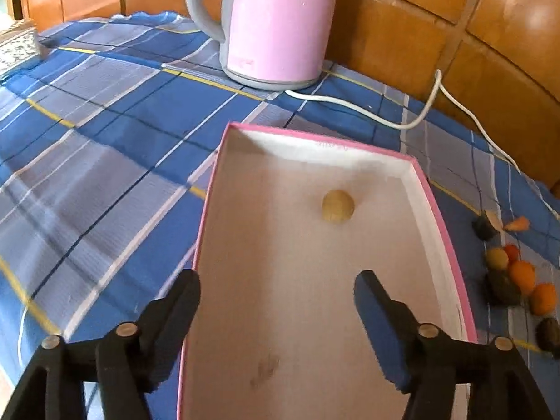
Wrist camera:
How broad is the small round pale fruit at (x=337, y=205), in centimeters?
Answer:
2.7 centimeters.
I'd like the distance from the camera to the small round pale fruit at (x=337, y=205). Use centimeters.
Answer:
21.8 centimeters.
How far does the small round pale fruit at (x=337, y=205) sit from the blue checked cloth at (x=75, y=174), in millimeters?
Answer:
239 millimeters.
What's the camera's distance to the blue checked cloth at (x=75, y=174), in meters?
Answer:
0.211 meters.
